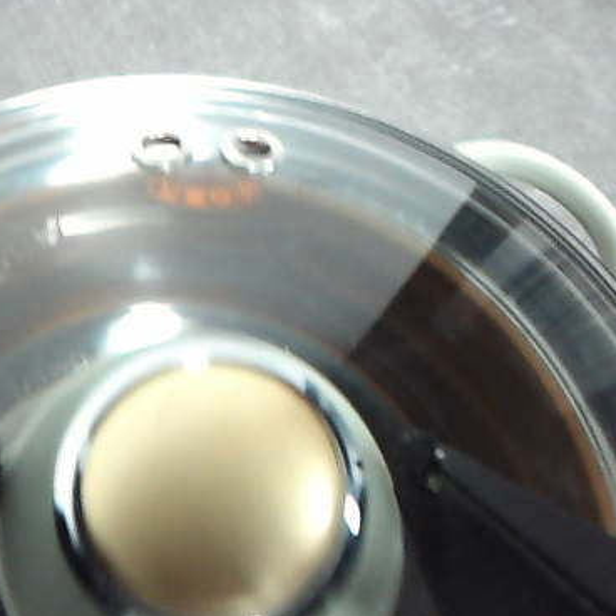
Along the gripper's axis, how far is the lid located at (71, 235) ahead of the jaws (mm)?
83 mm.
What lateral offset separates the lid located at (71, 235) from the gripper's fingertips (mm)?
Left by 35 mm.
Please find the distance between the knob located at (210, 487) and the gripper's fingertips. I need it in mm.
21 mm.
